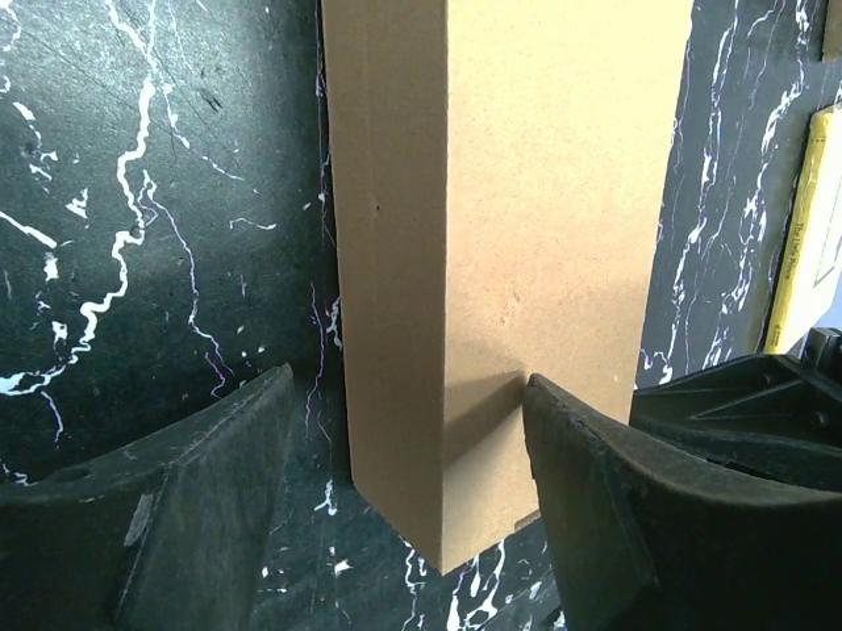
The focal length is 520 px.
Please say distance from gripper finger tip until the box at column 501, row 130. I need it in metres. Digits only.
0.073

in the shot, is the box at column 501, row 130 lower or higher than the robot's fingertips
higher

